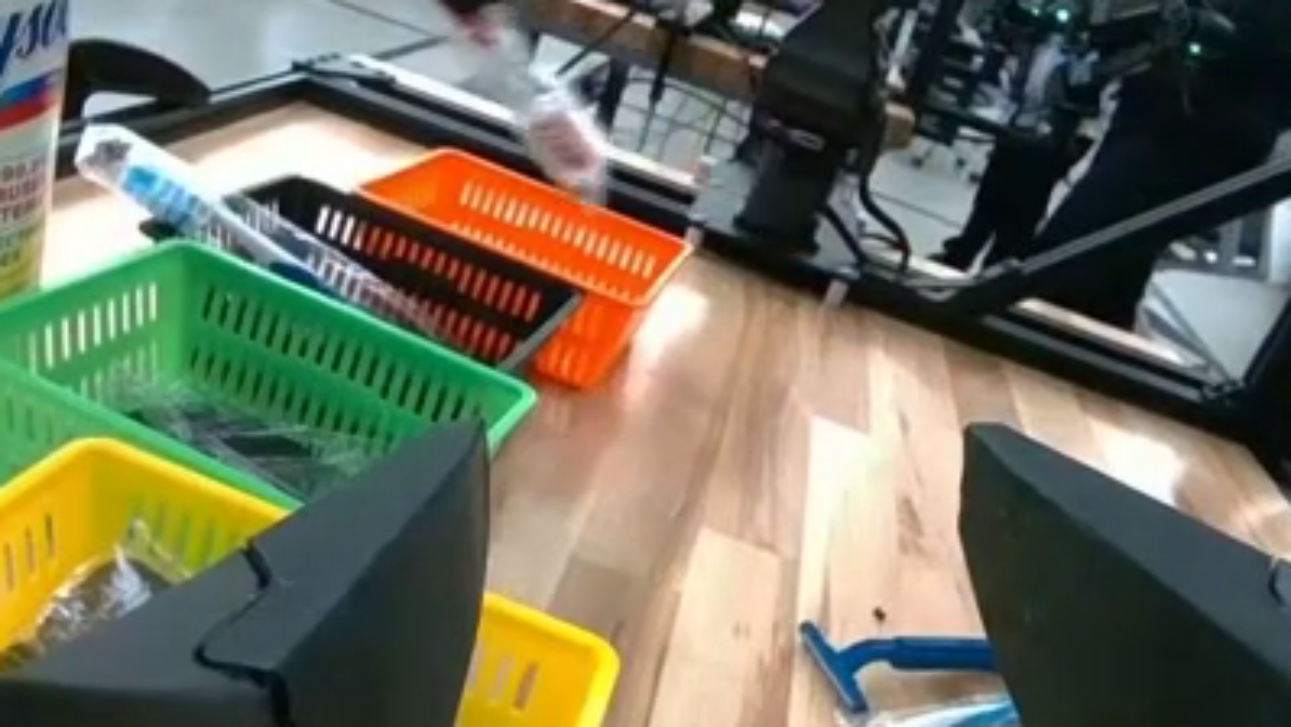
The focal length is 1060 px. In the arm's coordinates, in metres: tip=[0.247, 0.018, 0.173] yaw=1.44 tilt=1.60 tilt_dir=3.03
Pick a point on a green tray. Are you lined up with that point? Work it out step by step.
Green tray: pixel (183, 316)
Spot straight below the gripper: below the image
Offset right in the image ≈ -0.154 m
Offset up in the image ≈ 0.284 m
Image right, in the arm's axes = (cos(yaw), sin(yaw)) = (cos(1.44), sin(1.44)) = (0.130, 0.991)
Image up, in the arm's axes = (-sin(yaw), cos(yaw)) = (-0.991, 0.130)
Move = offset right · image right + offset up · image up = -0.154 · (0.130, 0.991) + 0.284 · (-0.991, 0.130) = (-0.301, -0.116) m
New position = tip + move = (0.247, 0.018) + (-0.301, -0.116) = (-0.054, -0.098) m
Length of the move = √((-0.301)² + (-0.116)²) = 0.323 m
Lined up (within 0.02 m)? 0.323 ≥ 0.02, so no
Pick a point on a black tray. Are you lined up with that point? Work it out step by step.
Black tray: pixel (497, 306)
Spot straight below the gripper: below the image
Offset right in the image ≈ -0.043 m
Offset up in the image ≈ 0.375 m
Image right, in the arm's axes = (cos(yaw), sin(yaw)) = (cos(1.44), sin(1.44)) = (0.130, 0.991)
Image up, in the arm's axes = (-sin(yaw), cos(yaw)) = (-0.991, 0.130)
Move = offset right · image right + offset up · image up = -0.043 · (0.130, 0.991) + 0.375 · (-0.991, 0.130) = (-0.377, 0.006) m
New position = tip + move = (0.247, 0.018) + (-0.377, 0.006) = (-0.130, 0.024) m
Length of the move = √((-0.377)² + 0.006²) = 0.377 m
Lined up (within 0.02 m)? 0.377 ≥ 0.02, so no
